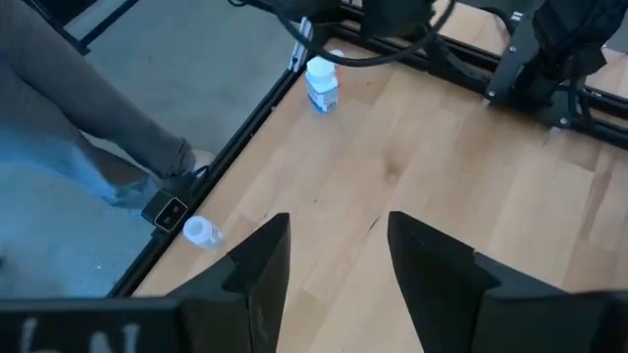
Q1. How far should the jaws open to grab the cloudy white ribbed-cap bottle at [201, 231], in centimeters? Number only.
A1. 3.2

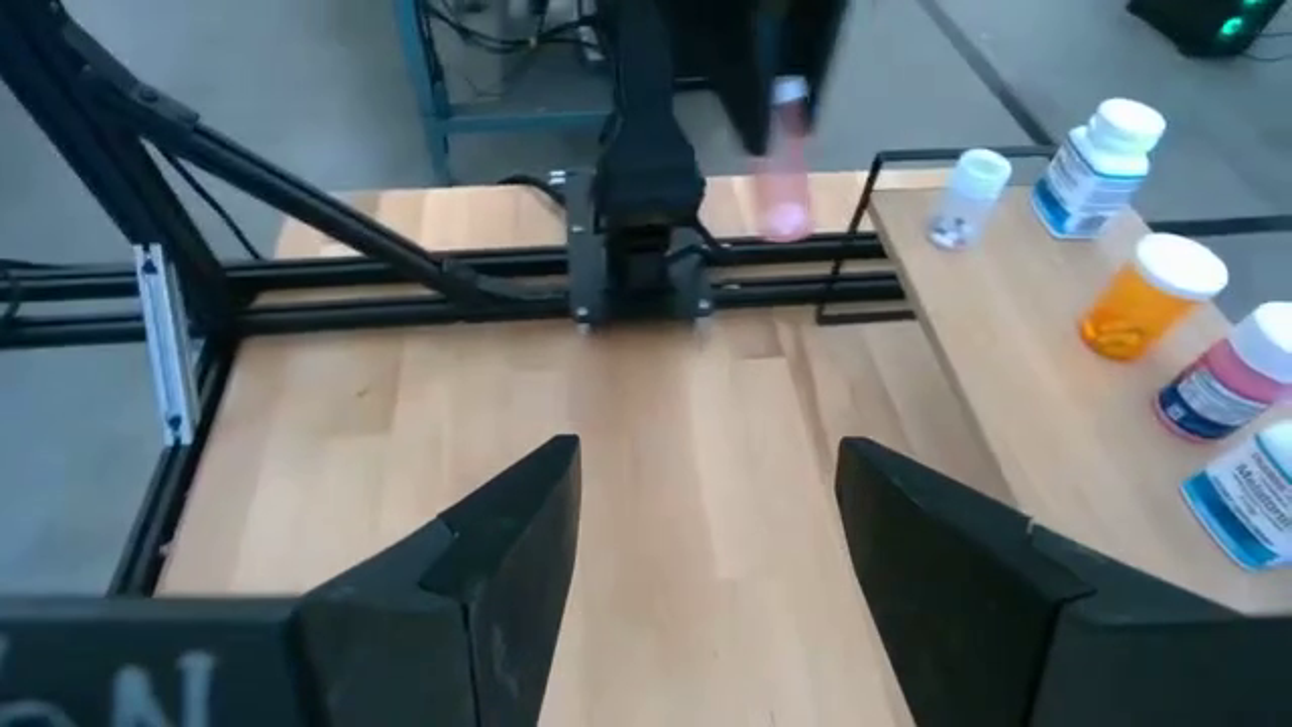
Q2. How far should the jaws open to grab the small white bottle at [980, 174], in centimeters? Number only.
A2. 3.2

